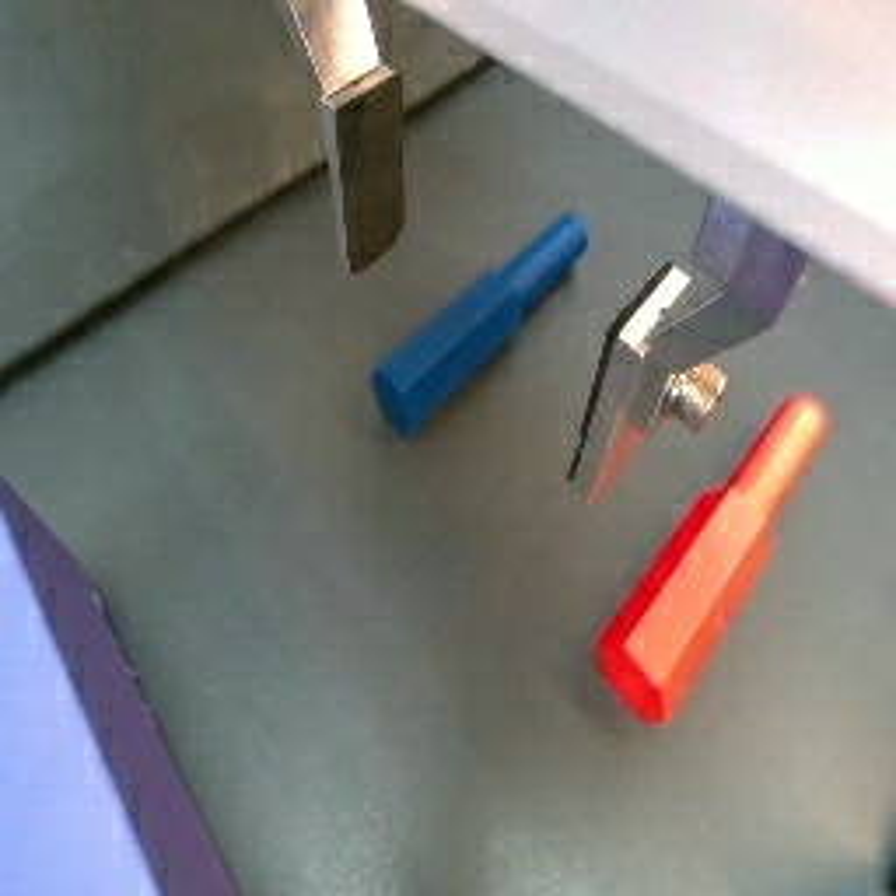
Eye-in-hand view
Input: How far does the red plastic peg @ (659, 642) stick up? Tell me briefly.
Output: As it sits, the red plastic peg @ (659, 642) is 2.0 cm tall.
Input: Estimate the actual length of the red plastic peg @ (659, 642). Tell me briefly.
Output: End to end, the red plastic peg @ (659, 642) spans about 10.1 cm.
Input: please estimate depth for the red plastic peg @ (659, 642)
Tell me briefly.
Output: Seen from the camera, the red plastic peg @ (659, 642) lies at a depth of 14.2 cm.
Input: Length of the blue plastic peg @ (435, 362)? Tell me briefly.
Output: The longest visible dimension of the blue plastic peg @ (435, 362) is 10.1 cm.
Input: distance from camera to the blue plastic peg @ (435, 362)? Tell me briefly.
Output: The camera sees the blue plastic peg @ (435, 362) at a depth of 18.4 cm.
